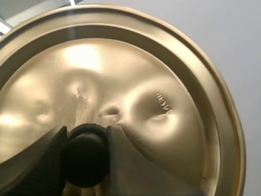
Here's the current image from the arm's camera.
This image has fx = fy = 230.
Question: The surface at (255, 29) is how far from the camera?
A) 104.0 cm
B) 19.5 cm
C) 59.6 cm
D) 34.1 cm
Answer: D) 34.1 cm

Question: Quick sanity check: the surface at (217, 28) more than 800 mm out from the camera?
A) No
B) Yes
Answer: A) No

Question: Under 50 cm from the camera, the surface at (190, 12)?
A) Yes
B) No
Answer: A) Yes

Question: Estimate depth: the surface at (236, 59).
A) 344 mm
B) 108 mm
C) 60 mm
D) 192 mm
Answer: A) 344 mm

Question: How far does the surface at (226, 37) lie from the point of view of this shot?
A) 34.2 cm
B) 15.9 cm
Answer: A) 34.2 cm

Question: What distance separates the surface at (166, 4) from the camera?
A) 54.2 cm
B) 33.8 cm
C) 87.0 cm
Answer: B) 33.8 cm

